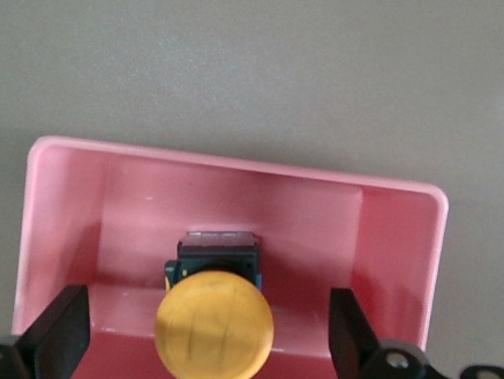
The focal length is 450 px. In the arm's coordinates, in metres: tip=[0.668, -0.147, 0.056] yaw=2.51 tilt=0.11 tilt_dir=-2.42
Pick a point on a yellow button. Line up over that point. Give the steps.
Yellow button: at (215, 319)
Going straight down, the gripper lands at: (213, 302)
Offset right in the image ≈ 0.001 m
Offset up in the image ≈ 0.003 m
Image right, in the arm's axes = (cos(yaw), sin(yaw)) = (cos(2.51), sin(2.51)) = (-0.807, 0.590)
Image up, in the arm's axes = (-sin(yaw), cos(yaw)) = (-0.590, -0.807)
Move = offset right × image right + offset up × image up = 0.001 × (-0.807, 0.590) + 0.003 × (-0.590, -0.807) = (-0.003, -0.002) m
Target = tip + move = (0.668, -0.147) + (-0.003, -0.002) = (0.665, -0.149) m
Length of the move = √((-0.003)² + (-0.002)²) = 0.004 m
Lined up before moving (within 0.02 m)? 0.004 < 0.02, so yes
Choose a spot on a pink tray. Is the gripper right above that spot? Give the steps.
Pink tray: at (110, 207)
Going straight down, the gripper lands at: (213, 302)
Offset right in the image ≈ -0.052 m
Offset up in the image ≈ 0.027 m
Image right, in the arm's axes = (cos(yaw), sin(yaw)) = (cos(2.51), sin(2.51)) = (-0.807, 0.590)
Image up, in the arm's axes = (-sin(yaw), cos(yaw)) = (-0.590, -0.807)
Move = offset right × image right + offset up × image up = -0.052 × (-0.807, 0.590) + 0.027 × (-0.590, -0.807) = (0.026, -0.052) m
Target = tip + move = (0.668, -0.147) + (0.026, -0.052) = (0.694, -0.199) m
Length of the move = √(0.026² + (-0.052)²) = 0.058 m
Lined up (within 0.02 m)? 0.058 ≥ 0.02, so no
